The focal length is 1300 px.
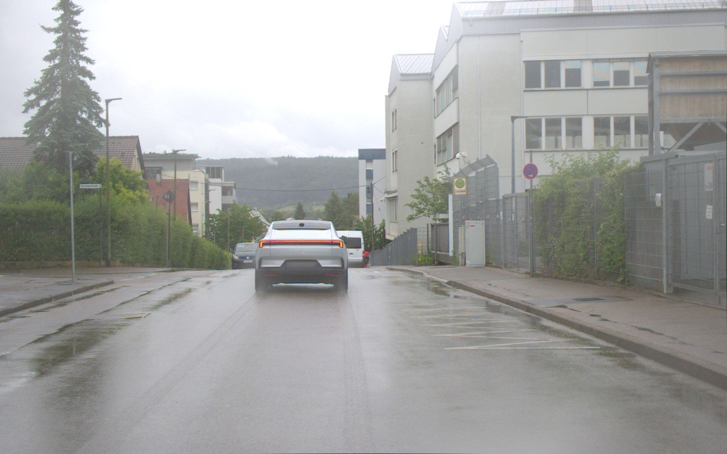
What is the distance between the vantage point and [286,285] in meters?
26.8

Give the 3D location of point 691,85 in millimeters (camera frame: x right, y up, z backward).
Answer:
(7375, 3041, -28935)

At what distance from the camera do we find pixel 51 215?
150ft

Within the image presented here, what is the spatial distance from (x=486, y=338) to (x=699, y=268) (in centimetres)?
532

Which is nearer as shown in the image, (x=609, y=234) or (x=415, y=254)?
(x=609, y=234)

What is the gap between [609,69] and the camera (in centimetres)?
7189

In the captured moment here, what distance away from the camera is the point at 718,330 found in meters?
16.0

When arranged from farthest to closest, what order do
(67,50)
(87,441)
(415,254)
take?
(415,254), (67,50), (87,441)

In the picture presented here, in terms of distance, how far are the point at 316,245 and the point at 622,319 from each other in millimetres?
9249

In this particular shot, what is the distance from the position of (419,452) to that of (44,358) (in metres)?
7.46

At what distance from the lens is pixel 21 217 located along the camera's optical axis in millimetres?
45386

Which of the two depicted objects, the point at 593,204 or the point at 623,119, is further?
the point at 623,119

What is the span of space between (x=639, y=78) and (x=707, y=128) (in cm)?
4890

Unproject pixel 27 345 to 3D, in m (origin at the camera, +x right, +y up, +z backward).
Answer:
(-4.16, -1.52, -16.15)

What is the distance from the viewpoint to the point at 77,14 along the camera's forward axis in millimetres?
50719

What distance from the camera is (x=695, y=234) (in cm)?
2121

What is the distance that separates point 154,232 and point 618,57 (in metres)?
30.4

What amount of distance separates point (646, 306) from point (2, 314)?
10184mm

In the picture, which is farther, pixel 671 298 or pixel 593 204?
pixel 593 204

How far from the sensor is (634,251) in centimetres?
2379

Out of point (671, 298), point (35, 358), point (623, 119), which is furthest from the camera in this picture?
point (623, 119)

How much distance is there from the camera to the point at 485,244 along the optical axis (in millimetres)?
42045

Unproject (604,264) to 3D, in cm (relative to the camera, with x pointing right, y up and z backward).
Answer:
(496, -86, -2647)
